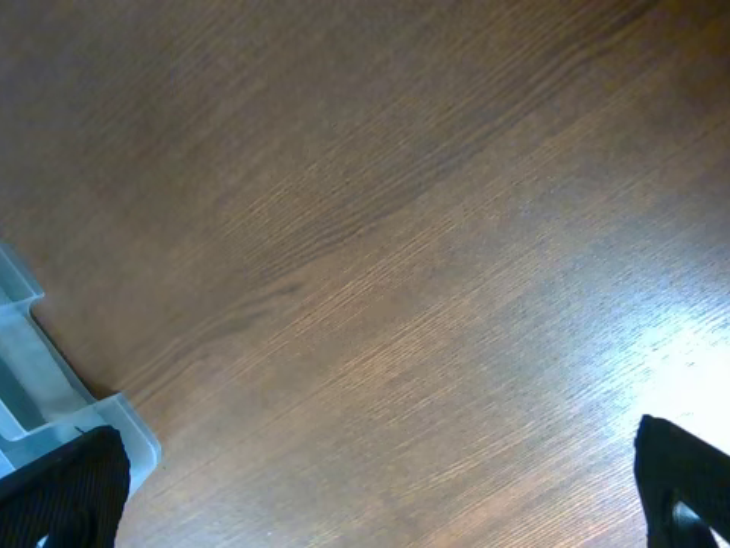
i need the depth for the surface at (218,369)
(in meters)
0.397 m.

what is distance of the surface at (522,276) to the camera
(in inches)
14.0 in.

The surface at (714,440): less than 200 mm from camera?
No.

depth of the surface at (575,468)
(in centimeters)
36.9 cm.

